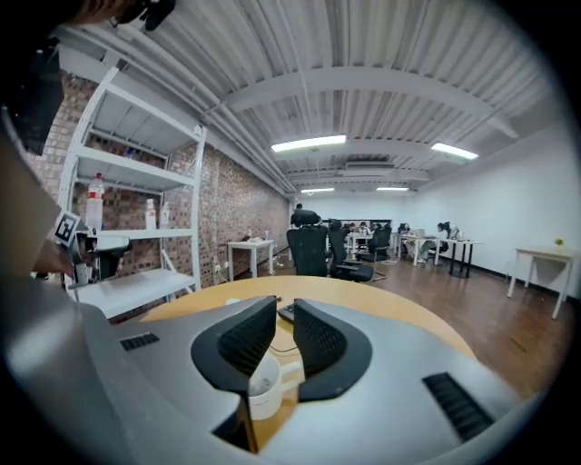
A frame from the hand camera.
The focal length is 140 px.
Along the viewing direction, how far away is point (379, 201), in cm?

392.8 cm

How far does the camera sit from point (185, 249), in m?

1.462 m

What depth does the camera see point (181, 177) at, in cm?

84.4 cm

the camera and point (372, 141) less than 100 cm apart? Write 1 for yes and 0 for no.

0

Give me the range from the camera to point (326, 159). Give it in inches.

128.0 in

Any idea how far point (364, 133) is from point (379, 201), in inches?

97.6 in

